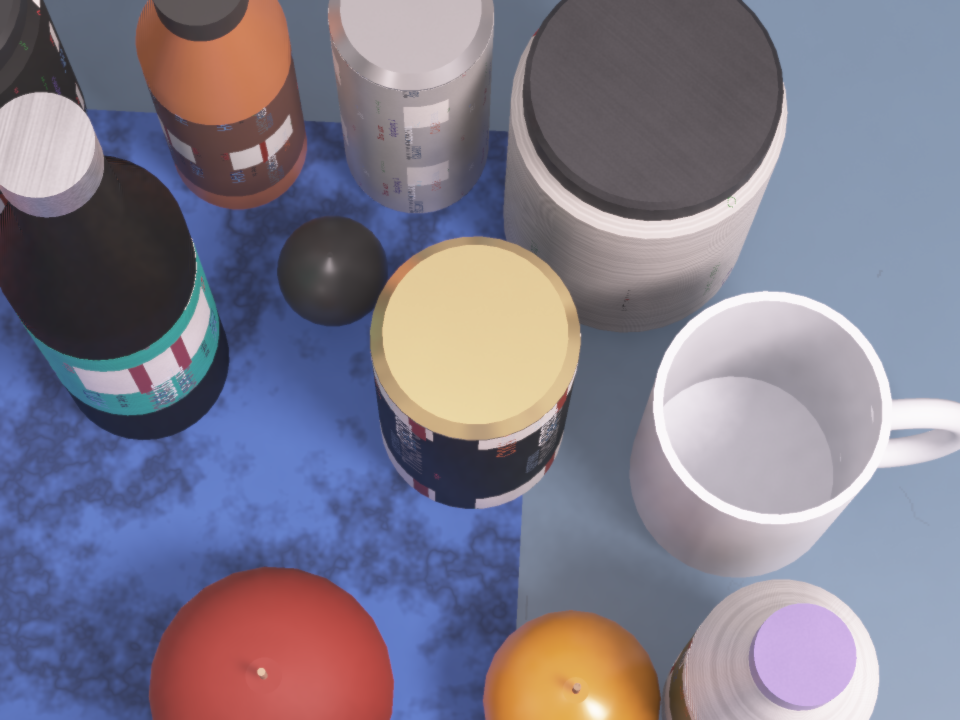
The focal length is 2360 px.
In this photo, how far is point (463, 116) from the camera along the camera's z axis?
0.79m

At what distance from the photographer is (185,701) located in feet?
2.50

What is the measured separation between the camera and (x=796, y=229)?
87.5 cm

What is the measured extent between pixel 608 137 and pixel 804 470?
0.18 meters

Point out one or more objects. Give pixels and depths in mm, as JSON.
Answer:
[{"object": "can", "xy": [414, 97], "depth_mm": 753}, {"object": "jar", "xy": [642, 151], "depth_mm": 733}]

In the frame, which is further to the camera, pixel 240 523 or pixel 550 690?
pixel 240 523

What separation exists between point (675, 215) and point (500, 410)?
0.269 feet

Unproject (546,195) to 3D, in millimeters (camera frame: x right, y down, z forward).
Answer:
(21, -52, 752)

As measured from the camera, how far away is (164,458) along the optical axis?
849 mm

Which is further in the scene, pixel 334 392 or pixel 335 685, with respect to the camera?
pixel 334 392

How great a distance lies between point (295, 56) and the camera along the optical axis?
89.0 cm

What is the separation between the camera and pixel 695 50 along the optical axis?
2.433 ft

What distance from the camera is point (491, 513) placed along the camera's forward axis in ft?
2.77

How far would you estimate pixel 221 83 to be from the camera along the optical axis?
76.2cm

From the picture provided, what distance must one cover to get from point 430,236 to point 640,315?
8.8 cm

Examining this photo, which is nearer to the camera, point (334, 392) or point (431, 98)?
point (431, 98)

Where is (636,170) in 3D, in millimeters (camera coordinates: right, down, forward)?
(48, -59, 731)

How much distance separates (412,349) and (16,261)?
124 millimetres
